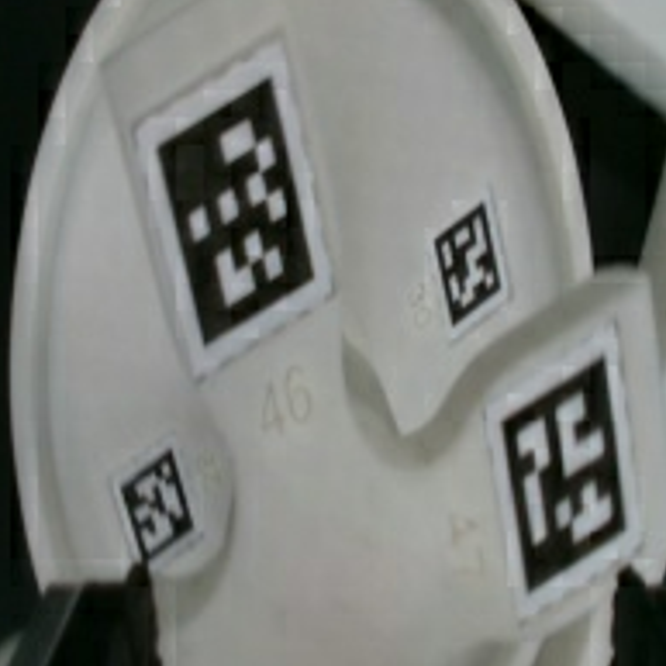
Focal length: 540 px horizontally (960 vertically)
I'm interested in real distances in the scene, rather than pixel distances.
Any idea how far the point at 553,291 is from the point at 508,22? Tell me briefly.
Best guess: 59 mm.
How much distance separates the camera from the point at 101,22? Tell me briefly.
I'd say 172 mm.
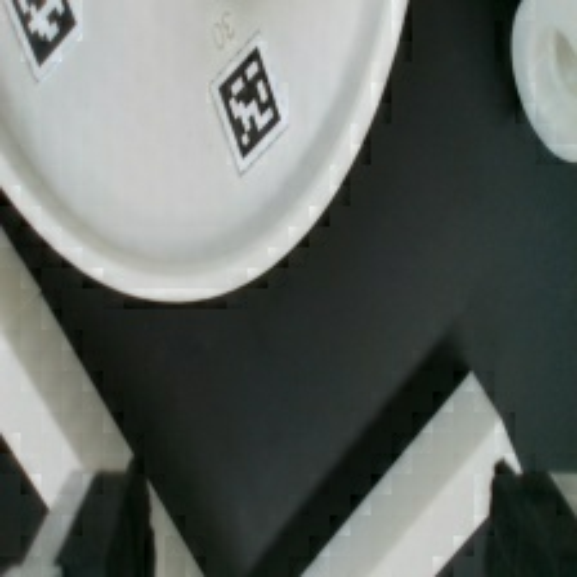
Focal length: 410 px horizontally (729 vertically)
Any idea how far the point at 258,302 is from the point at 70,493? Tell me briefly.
Best guess: 125 mm.
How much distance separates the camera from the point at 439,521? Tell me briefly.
I'd say 186 mm.
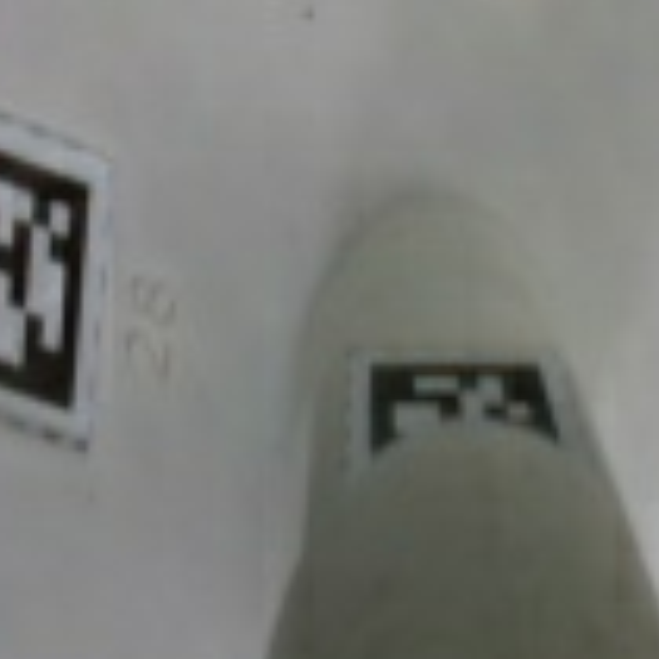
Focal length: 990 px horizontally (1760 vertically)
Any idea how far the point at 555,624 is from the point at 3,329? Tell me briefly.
Best guess: 100 mm.
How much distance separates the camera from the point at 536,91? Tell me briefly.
I'd say 140 mm.
